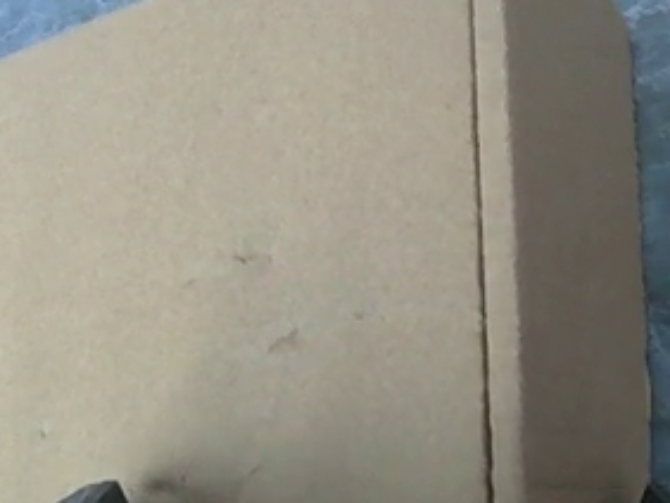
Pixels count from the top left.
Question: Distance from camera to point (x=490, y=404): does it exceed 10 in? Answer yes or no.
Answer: no

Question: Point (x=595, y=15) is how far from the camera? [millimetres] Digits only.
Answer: 164

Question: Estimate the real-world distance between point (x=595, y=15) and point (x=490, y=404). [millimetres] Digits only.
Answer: 79

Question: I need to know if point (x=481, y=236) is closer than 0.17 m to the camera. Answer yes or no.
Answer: yes

